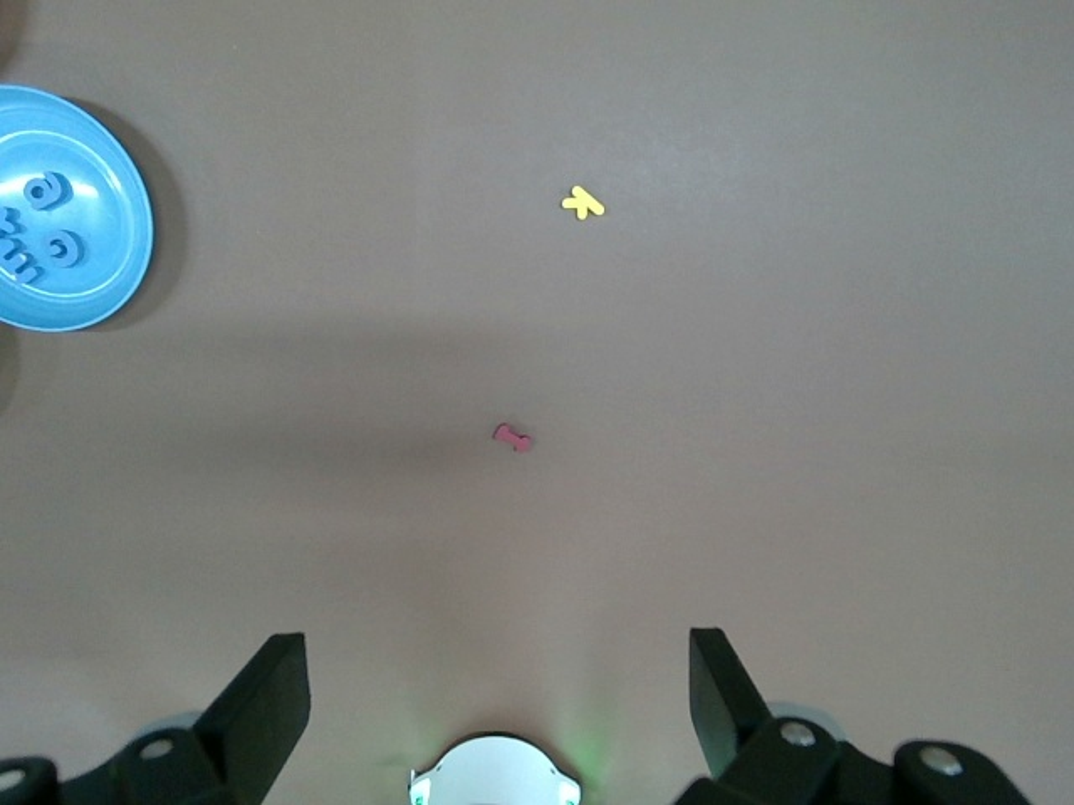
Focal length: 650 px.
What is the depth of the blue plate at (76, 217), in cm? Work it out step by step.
Physical size ≈ 18.2 cm
Opposite edges: (76, 108), (76, 327)
Apparent size = 327 − 108 = 219 px
Depth = focal length × physical size ÷ apparent size = 650 × 18.2 ÷ 219 = 54.0 cm
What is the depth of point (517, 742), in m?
0.70
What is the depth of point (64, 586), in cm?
65.7
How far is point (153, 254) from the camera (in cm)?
57.5
